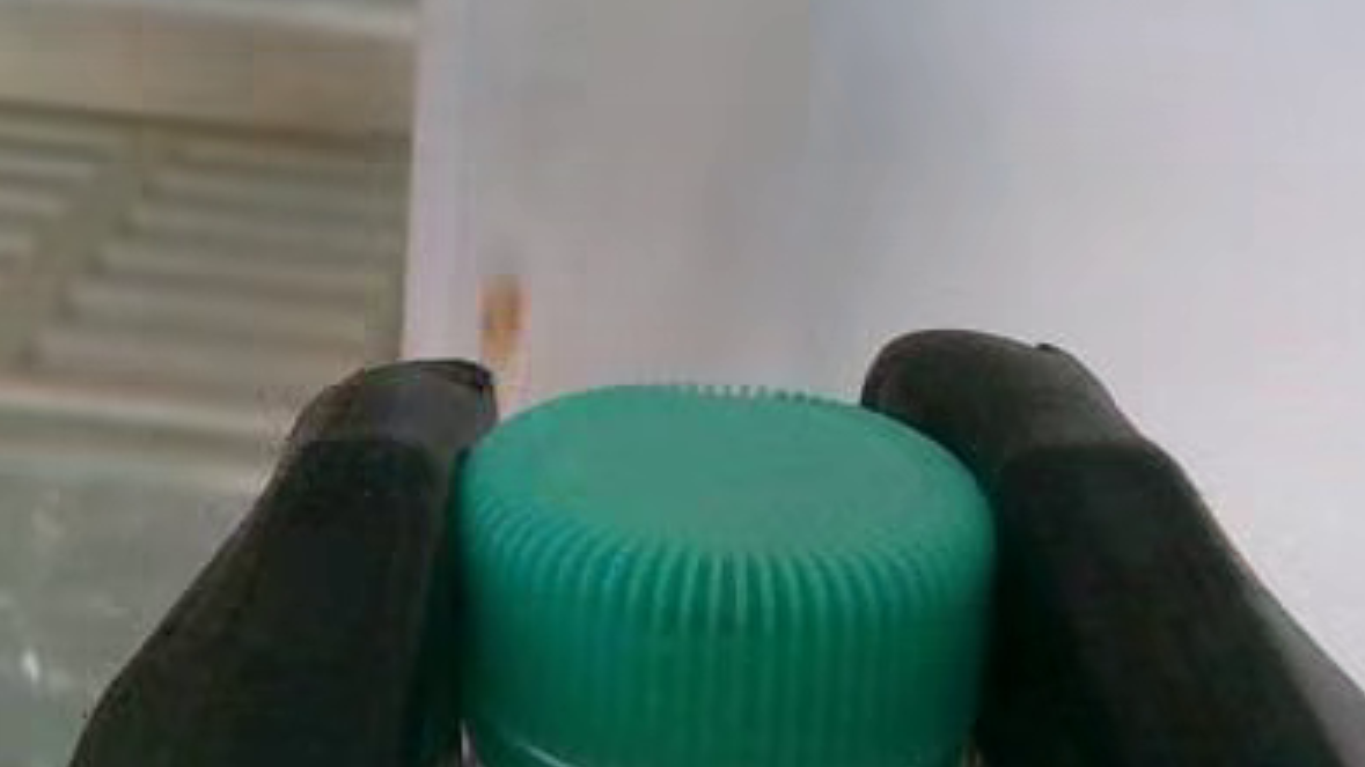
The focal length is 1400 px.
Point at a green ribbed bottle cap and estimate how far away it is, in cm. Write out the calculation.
Position in the image: (720, 588)
Edges: (466, 620), (980, 649)
Size in pixels = √((980 − 466)² + (649 − 620)²) = 515 px
Physical size ≈ 2.7 cm
Distance from the camera = focal length × physical size ÷ size in pixels = 1400 × 2.7 ÷ 515 = 7.3 cm
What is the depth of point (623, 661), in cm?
6.8
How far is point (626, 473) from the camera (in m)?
0.078
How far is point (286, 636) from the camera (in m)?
0.064
